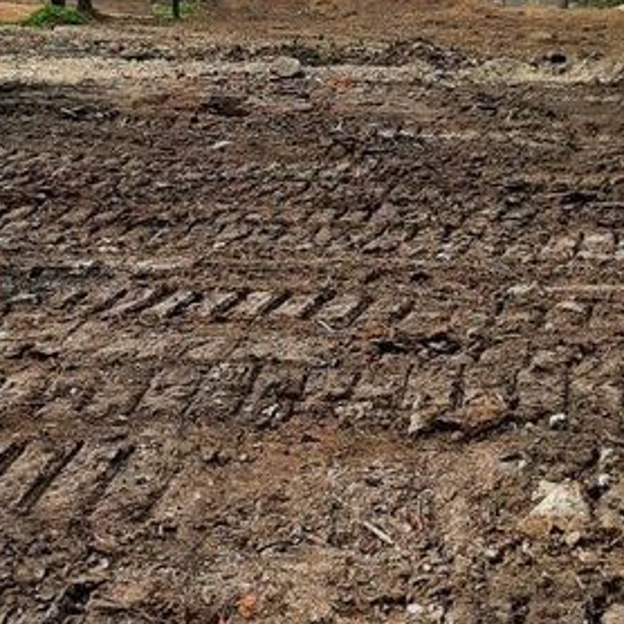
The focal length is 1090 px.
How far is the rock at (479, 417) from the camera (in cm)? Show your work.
Opposite edges: (457, 422), (509, 406)
Real span ~ 16.3 cm
Span in the image = sqrt((509 - 457)**2 + (422 - 406)**2) = 54 px
Depth = focal length * real span / span in the image = 1090 * 16.3 / 54 = 329.0 cm
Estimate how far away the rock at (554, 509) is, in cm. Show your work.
Opposite edges: (526, 515), (591, 515)
Real span ~ 16.7 cm
Span in the image = 591 - 526 = 65 px
Depth = focal length * real span / span in the image = 1090 * 16.7 / 65 = 280.0 cm
